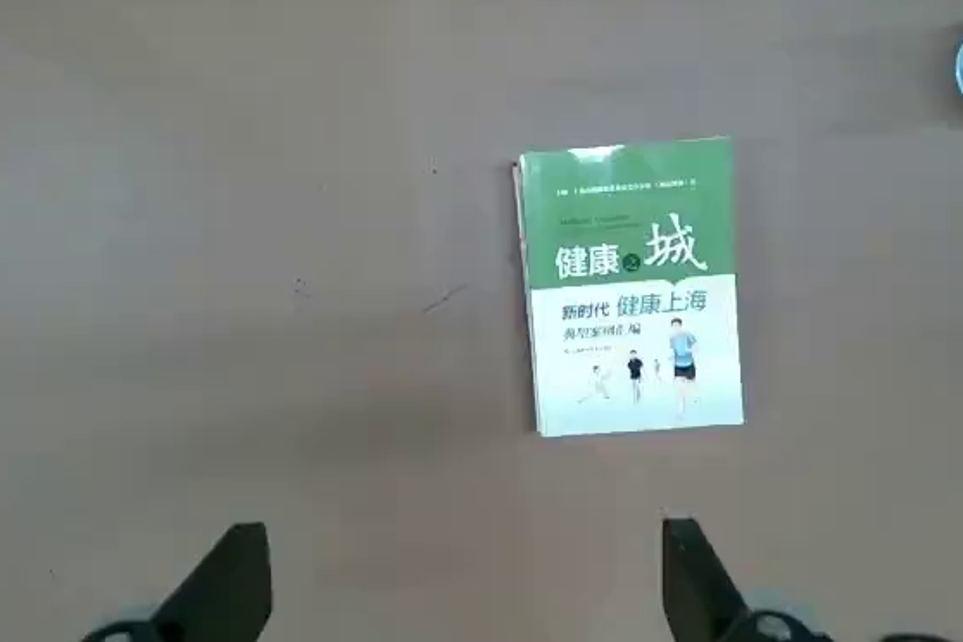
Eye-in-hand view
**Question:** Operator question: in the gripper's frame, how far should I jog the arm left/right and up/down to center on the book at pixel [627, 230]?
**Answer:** right: 106 mm, then up: 57 mm

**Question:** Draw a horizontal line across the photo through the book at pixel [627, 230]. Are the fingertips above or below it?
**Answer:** below

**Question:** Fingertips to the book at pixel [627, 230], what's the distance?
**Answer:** 425 mm

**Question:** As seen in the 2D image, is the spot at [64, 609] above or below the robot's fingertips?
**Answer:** below

